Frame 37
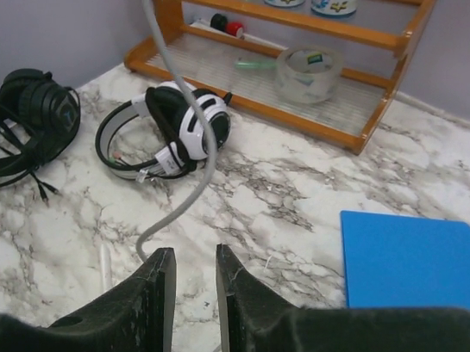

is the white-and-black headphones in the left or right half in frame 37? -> Left
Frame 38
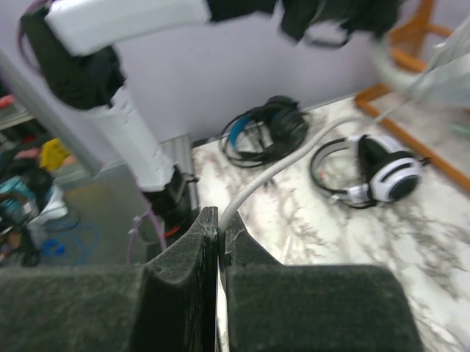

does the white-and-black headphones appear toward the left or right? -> Right
